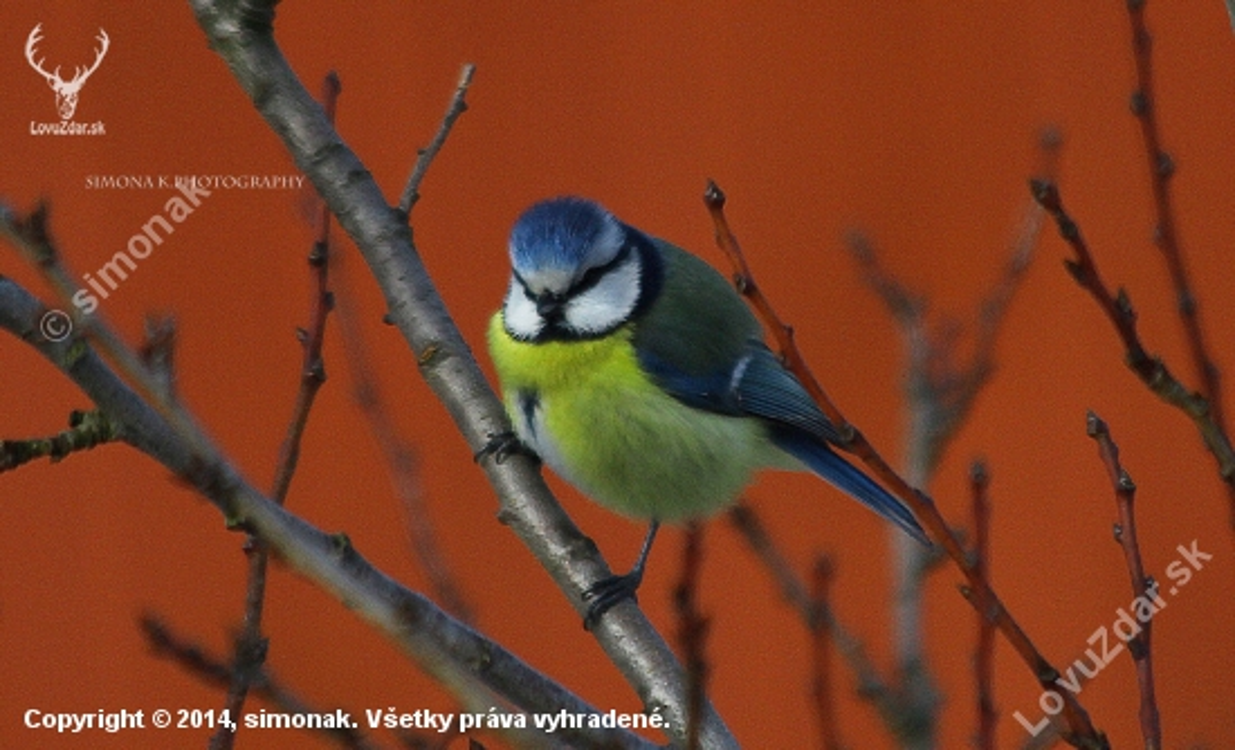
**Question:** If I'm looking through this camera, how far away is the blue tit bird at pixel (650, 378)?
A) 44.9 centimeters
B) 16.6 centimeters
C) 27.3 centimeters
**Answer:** A) 44.9 centimeters

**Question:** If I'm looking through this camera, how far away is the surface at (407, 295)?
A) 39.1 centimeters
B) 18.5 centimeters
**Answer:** A) 39.1 centimeters

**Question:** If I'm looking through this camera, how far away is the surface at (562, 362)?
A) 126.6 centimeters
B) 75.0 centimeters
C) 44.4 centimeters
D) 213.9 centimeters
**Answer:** C) 44.4 centimeters

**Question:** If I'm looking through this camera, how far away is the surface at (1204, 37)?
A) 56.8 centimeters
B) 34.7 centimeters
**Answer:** A) 56.8 centimeters

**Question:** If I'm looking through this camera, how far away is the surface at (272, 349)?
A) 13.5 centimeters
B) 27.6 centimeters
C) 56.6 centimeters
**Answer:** C) 56.6 centimeters

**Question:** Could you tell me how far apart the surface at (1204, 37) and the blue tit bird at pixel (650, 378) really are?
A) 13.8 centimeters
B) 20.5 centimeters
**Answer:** B) 20.5 centimeters

